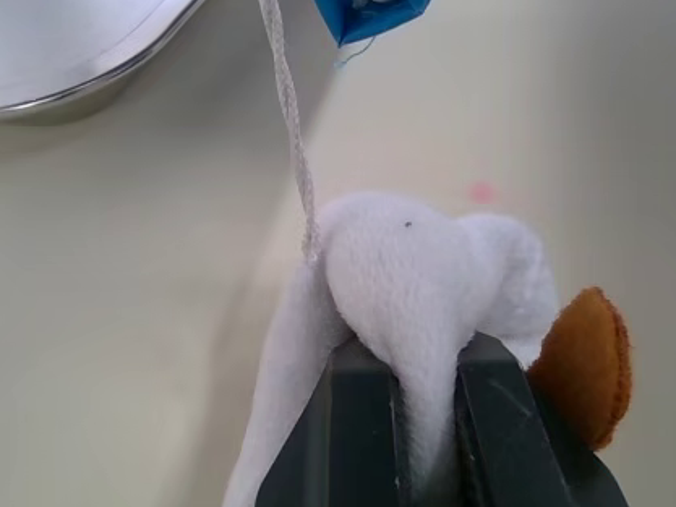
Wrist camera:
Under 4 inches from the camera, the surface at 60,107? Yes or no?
no

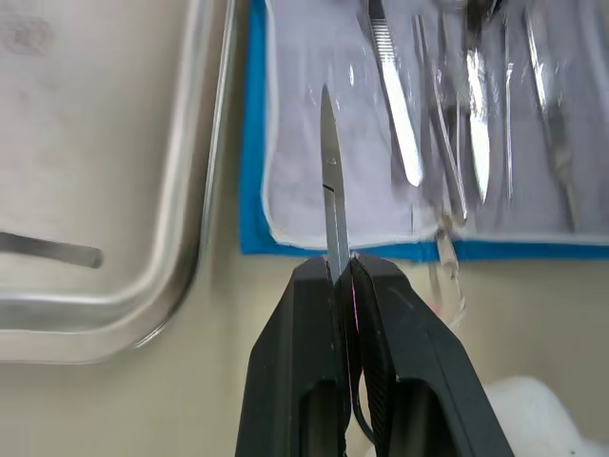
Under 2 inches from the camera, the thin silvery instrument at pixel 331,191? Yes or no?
no

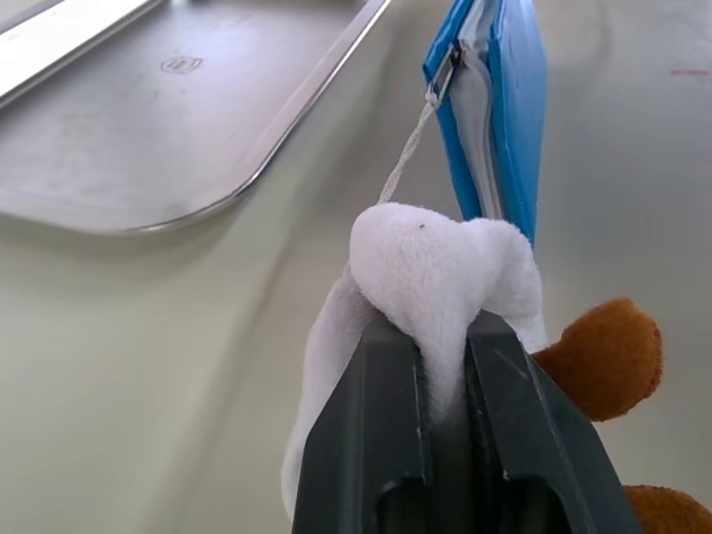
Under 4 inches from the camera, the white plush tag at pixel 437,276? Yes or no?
yes

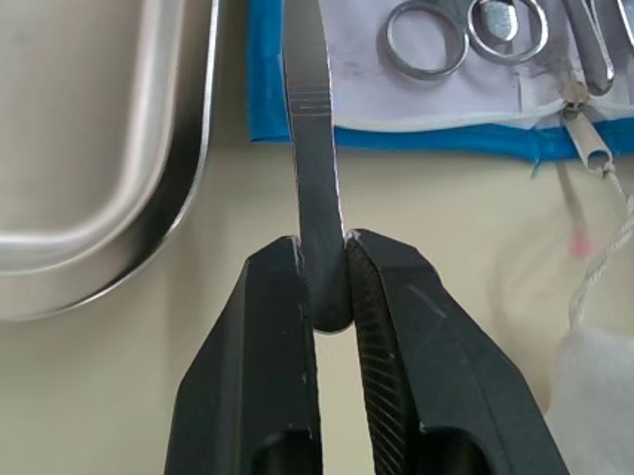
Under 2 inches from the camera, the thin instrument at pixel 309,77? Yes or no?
no

